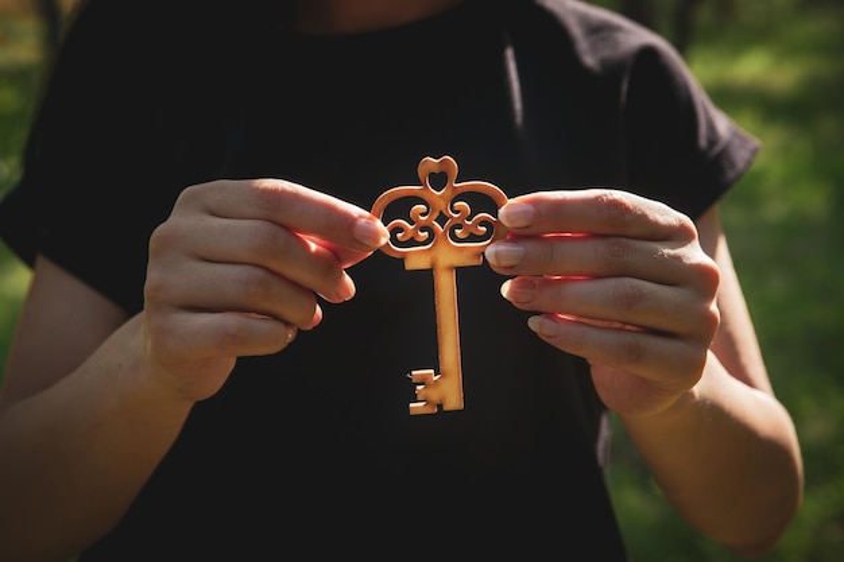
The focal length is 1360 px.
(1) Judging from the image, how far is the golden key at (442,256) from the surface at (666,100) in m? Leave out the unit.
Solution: 0.159
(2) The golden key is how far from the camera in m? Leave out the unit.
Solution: 0.546
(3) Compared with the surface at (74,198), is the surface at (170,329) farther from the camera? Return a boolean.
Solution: false
